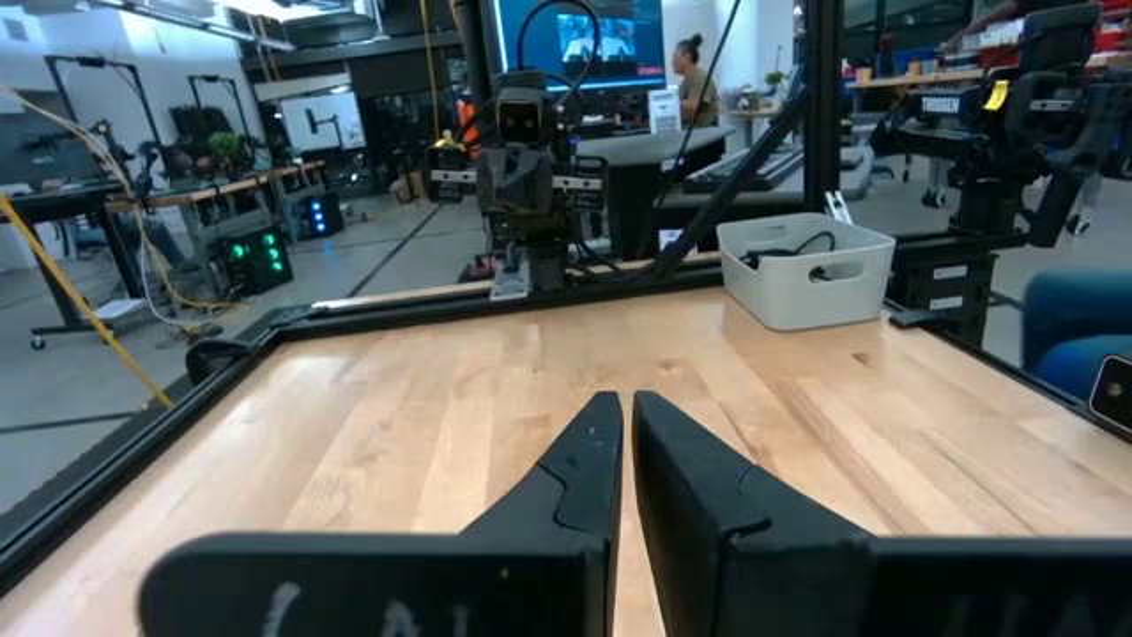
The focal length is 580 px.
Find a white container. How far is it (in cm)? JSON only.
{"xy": [784, 291], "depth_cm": 57.9}
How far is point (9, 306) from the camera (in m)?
5.036
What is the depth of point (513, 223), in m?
0.727
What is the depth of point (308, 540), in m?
0.037
